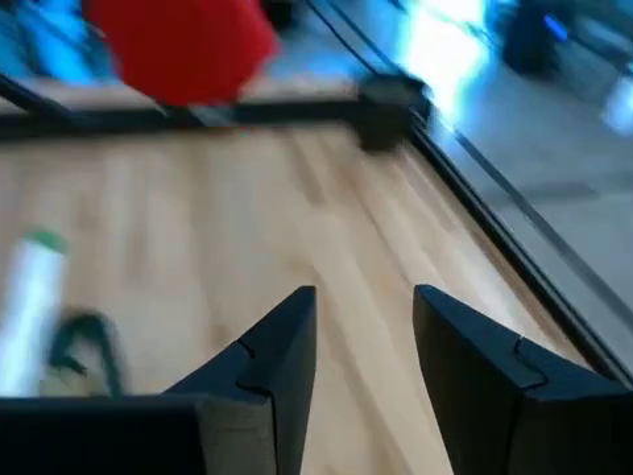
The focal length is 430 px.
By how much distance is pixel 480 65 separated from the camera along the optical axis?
3179 millimetres

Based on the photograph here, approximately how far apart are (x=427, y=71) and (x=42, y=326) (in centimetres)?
316.2

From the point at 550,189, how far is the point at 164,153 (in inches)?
80.27

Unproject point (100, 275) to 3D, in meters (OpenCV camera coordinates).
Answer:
(-0.220, 0.038, 0.446)

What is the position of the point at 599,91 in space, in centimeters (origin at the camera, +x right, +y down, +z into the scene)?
(199.0, -102.5, 292.0)

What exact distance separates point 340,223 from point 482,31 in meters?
3.68

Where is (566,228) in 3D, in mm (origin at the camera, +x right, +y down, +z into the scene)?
(1128, -39, 1890)

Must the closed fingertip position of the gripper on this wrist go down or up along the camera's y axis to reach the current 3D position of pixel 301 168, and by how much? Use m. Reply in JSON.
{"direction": "up", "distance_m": 0.116}

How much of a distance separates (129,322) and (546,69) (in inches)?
140.20

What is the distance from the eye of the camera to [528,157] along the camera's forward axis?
2296 millimetres

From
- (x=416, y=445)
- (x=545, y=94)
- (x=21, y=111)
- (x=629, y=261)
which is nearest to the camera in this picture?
(x=416, y=445)

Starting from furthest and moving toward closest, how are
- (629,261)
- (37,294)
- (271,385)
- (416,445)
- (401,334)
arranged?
(629,261), (401,334), (416,445), (37,294), (271,385)

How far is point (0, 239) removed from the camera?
1.535 ft

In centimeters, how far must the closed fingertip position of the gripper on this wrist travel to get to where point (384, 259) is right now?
39.3

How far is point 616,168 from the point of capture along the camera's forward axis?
90.35 inches

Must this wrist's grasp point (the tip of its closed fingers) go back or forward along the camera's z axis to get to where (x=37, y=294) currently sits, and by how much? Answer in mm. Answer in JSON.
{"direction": "forward", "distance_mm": 108}

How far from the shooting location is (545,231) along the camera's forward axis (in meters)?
1.88

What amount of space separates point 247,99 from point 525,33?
303.8 cm

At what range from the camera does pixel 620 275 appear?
67.44 inches

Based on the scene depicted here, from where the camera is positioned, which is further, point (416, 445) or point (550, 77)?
point (550, 77)

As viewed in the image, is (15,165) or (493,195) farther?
(493,195)

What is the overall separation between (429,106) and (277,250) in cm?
32.0

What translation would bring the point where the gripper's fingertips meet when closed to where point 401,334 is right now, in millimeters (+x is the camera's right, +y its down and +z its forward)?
(70, 78, 315)

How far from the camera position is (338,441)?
34.5 cm

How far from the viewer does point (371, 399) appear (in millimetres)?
373

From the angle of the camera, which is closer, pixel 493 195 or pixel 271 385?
pixel 271 385

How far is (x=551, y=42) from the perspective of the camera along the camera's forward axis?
9.755 feet
